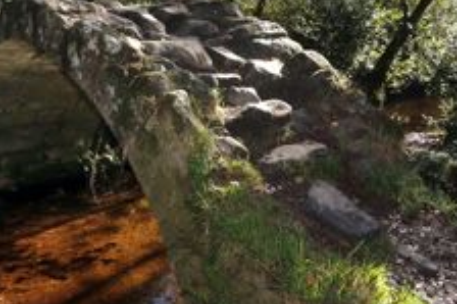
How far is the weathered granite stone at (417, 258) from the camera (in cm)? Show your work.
Edges: (395, 245), (437, 275)
True size ≈ 44.1 cm
Size in the image = √((437 - 395)² + (275 - 245)²) = 52 px
Focal length ≈ 670 px
Depth = focal length · true size / size in the image = 670 · 44.1 / 52 = 568.2 cm
